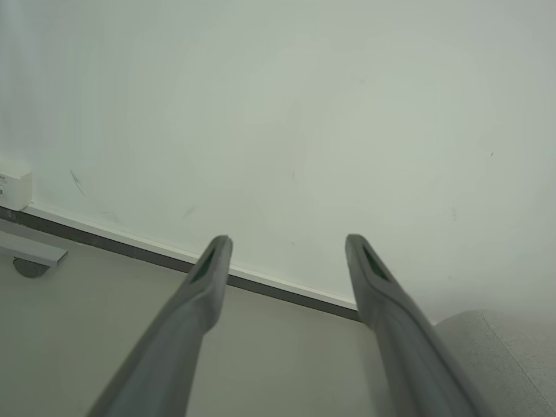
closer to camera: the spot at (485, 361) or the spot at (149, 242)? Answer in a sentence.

Depth-wise, of the spot at (485, 361) and the spot at (149, 242), the nearer is the spot at (485, 361).

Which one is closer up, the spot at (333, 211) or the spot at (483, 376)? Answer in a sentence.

Of the spot at (333, 211) and the spot at (483, 376), the lower depth value goes to the spot at (483, 376).

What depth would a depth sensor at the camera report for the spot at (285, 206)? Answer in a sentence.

The spot at (285, 206) is at a depth of 69.6 centimetres.

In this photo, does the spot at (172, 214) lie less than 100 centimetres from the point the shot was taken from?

Yes

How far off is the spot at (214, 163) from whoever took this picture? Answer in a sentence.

The spot at (214, 163) sits 64.5 centimetres from the camera.

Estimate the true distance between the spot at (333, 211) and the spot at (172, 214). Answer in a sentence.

A straight line from the spot at (333, 211) to the spot at (172, 214) would be 40.0 centimetres long.

